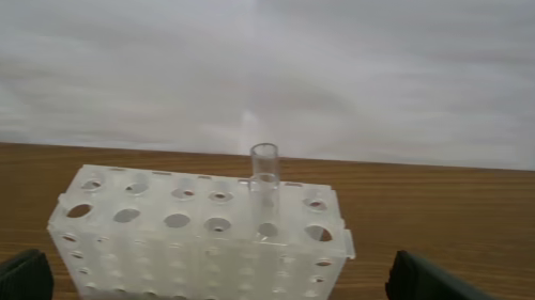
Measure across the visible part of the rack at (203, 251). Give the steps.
Real size ≈ 18.8 cm
Edges: (53, 209), (352, 241)
Apparent size = √((352 - 53)² + (241 - 209)²) = 301 px
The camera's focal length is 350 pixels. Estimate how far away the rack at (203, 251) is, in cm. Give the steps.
Depth = focal length · real size / apparent size = 350 · 18.8 / 301 = 21.9 cm
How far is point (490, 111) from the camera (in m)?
0.357
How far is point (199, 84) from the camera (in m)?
0.354
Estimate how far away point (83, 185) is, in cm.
23.7
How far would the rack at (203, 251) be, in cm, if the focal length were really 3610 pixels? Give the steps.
Depth = focal length · real size / apparent size = 3610 · 18.8 / 301 = 225.5 cm
